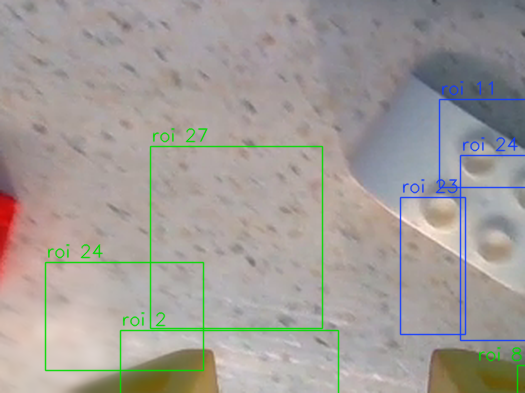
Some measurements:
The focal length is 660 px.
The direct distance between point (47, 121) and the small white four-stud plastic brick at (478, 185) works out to 4.9 inches.
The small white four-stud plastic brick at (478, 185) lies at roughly 6.3 inches from the camera.
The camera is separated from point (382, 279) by 7.6 inches.
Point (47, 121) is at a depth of 7.8 inches.
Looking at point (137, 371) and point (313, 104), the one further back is point (313, 104).
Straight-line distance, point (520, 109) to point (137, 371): 5.1 inches.
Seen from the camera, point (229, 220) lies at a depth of 7.7 inches.
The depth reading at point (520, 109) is 6.8 inches.
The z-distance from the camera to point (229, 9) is 7.1 inches.
